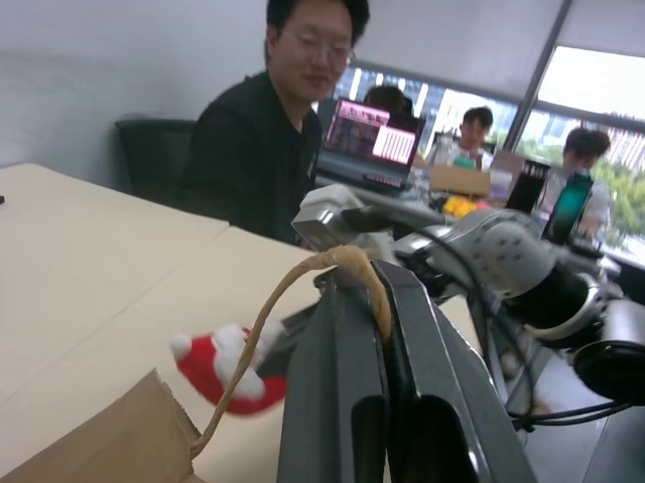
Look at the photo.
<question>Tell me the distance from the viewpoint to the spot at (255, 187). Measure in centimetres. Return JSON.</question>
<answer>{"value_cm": 87}</answer>
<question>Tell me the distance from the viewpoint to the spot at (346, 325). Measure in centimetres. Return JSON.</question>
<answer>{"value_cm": 7}</answer>
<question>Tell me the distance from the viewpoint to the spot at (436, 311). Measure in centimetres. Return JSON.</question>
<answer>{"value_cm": 7}</answer>
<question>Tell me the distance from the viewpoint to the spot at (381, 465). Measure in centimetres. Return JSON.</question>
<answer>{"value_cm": 6}</answer>
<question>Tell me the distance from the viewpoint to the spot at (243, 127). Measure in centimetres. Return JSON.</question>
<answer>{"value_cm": 83}</answer>
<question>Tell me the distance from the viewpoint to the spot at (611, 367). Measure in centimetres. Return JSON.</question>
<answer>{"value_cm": 30}</answer>
